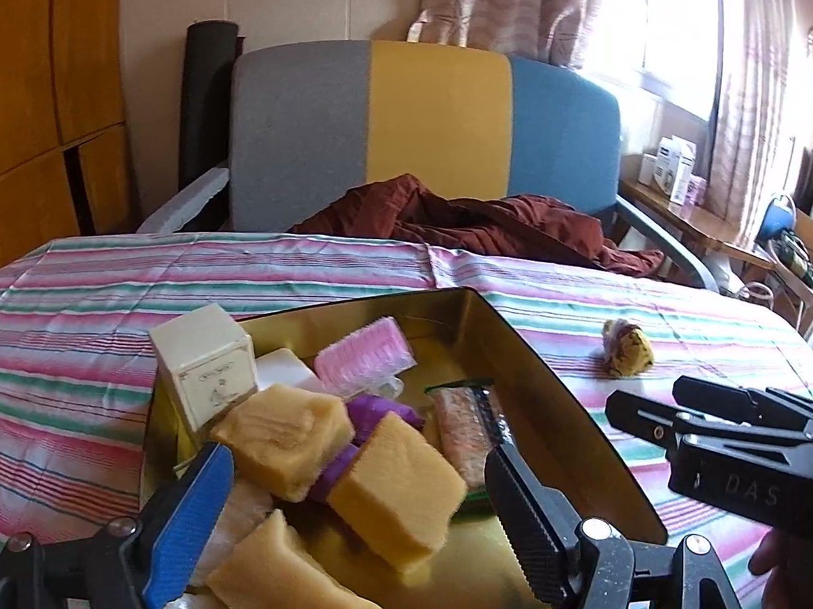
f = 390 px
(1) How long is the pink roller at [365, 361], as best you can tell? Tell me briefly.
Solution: around 2.6 inches
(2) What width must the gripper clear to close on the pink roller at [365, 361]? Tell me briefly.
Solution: 1.8 inches wide.
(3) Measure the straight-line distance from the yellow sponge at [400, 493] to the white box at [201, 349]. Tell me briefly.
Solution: Estimated: 5.2 inches.
